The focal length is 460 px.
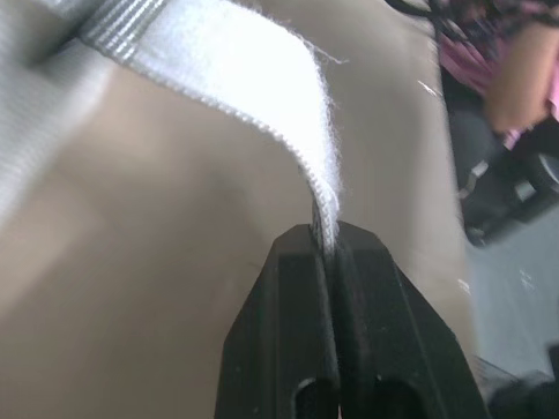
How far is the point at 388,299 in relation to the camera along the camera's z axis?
68 millimetres

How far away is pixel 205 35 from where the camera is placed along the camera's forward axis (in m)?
0.073

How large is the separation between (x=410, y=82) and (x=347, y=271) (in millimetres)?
251

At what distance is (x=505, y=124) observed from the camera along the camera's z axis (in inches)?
37.61

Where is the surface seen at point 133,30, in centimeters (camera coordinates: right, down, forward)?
(-2.2, -2.8, 7.1)

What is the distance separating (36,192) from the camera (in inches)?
4.86

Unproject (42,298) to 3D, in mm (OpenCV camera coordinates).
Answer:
(-58, 22, 111)

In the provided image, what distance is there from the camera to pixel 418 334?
0.209 feet

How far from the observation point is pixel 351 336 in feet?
0.213

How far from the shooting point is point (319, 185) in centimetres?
8.0

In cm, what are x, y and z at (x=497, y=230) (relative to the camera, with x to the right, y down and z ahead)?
(51.6, 4.9, 107.6)

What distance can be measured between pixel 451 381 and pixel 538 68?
1.015 m

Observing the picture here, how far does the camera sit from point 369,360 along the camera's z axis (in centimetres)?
6.0

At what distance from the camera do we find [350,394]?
63 mm
